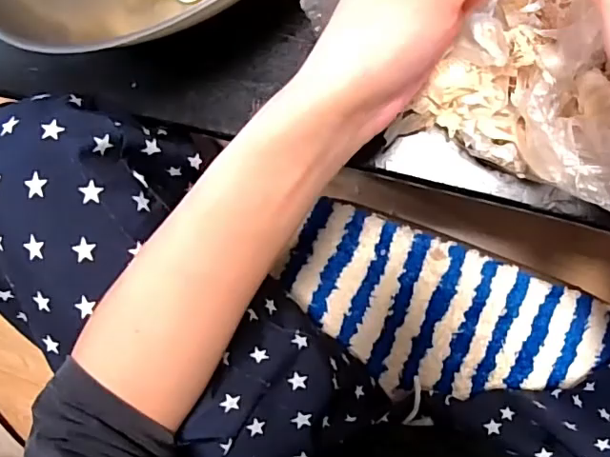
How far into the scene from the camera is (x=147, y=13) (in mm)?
371

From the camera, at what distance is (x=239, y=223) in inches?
9.86

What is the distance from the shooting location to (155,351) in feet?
0.892

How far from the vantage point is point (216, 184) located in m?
0.248

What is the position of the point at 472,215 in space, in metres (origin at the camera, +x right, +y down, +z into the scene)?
(0.215, -0.020, 0.740)

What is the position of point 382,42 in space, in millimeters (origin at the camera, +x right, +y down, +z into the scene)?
(27, -72, 218)

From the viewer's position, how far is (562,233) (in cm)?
74.4

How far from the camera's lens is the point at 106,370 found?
272 millimetres

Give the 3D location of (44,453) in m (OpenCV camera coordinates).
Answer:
(-0.140, 0.105, 0.266)

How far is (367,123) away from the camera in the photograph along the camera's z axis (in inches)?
9.57

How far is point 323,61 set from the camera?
0.230 metres

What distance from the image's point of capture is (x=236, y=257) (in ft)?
0.848
